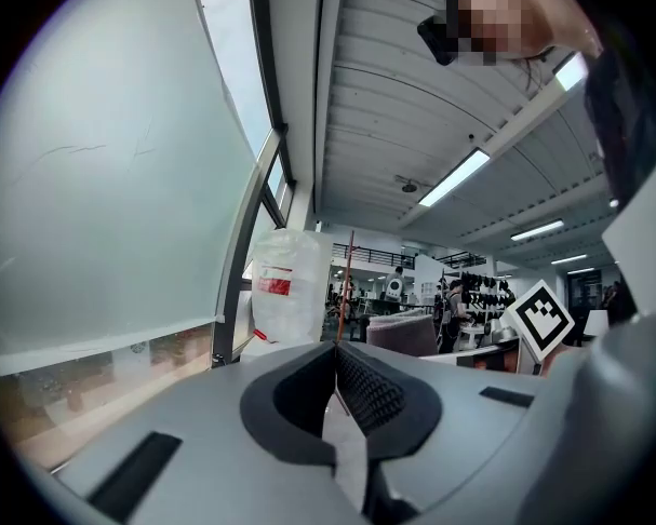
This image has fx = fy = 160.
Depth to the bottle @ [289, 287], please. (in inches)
Along the camera's viewing axis, the bottle @ [289, 287] is 23.4 inches out.
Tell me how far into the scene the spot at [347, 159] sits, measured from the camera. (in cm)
The spot at [347, 159] lies at roughly 202.2 centimeters from the camera.
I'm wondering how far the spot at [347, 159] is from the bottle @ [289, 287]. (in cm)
The Euclidean distance from the bottle @ [289, 287] to the spot at [347, 159] measures 212.7 centimeters.
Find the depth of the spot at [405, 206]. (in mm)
The distance from the camera to the spot at [405, 206] is 2855 millimeters.
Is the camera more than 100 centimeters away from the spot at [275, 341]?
no
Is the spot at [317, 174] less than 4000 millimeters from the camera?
yes
